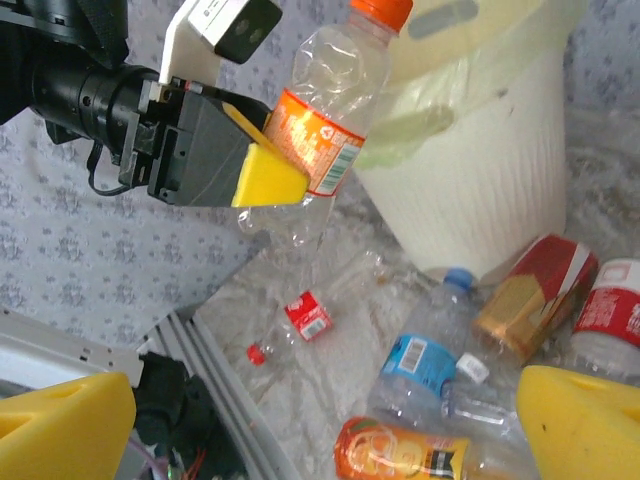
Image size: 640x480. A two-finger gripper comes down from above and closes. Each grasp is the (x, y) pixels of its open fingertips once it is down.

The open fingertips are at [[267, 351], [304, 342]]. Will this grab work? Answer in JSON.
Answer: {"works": false, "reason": "finger_hits_object"}

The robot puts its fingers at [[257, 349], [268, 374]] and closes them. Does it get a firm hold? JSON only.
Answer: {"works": true}

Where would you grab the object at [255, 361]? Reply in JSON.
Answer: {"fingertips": [[253, 372], [274, 348]]}

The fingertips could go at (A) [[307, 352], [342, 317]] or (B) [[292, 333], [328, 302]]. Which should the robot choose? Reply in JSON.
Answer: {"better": "B", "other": "misses"}

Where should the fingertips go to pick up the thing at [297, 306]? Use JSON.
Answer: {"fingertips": [[292, 334], [330, 303]]}

